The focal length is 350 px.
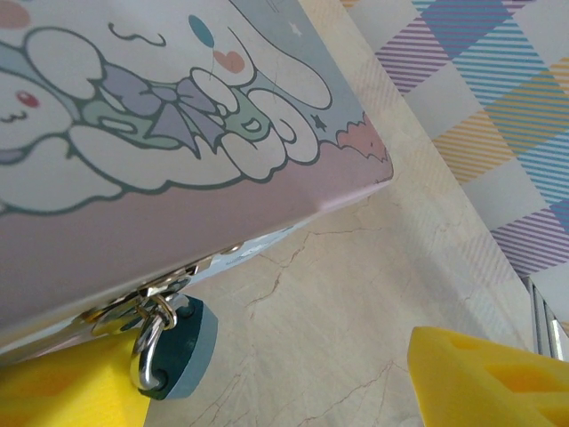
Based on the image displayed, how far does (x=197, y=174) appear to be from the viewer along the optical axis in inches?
2.40

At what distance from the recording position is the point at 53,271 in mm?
42

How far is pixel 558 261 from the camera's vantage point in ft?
1.73

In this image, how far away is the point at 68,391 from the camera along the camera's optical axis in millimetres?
61

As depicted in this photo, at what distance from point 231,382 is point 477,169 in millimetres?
560

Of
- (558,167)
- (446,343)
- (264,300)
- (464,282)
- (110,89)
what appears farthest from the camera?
(558,167)

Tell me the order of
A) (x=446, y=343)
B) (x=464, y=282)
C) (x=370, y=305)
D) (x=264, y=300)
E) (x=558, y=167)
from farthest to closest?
(x=558, y=167) → (x=464, y=282) → (x=370, y=305) → (x=264, y=300) → (x=446, y=343)

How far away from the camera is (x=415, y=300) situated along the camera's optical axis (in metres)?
0.25

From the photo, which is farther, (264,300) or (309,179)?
(264,300)

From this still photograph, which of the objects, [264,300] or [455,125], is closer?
[264,300]

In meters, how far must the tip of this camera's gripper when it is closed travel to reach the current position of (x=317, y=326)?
0.08

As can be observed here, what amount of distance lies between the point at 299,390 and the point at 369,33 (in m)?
0.60

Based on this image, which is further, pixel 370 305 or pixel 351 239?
pixel 351 239

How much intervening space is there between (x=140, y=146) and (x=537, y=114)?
1.982 ft

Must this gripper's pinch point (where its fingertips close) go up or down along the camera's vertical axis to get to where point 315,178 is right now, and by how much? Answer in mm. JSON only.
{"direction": "up", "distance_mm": 44}

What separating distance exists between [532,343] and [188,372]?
0.46m

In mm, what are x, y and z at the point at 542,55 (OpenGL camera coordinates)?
(363, 219, -476)

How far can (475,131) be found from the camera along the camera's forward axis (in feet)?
1.78

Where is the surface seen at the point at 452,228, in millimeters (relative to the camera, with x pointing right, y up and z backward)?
(194, -15, -391)

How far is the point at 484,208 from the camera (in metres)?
0.56

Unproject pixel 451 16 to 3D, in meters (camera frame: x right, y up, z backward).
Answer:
(0.259, 0.299, -0.520)

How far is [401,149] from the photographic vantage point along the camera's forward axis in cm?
39.7

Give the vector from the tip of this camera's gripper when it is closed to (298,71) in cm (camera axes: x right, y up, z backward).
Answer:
(0.5, 7.7, -0.8)

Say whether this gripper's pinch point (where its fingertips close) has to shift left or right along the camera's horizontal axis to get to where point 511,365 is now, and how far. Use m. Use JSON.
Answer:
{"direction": "right", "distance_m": 0.046}

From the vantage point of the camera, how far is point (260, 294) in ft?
0.50

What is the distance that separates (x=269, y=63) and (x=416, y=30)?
1.861 ft

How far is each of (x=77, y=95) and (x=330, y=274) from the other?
0.530 feet
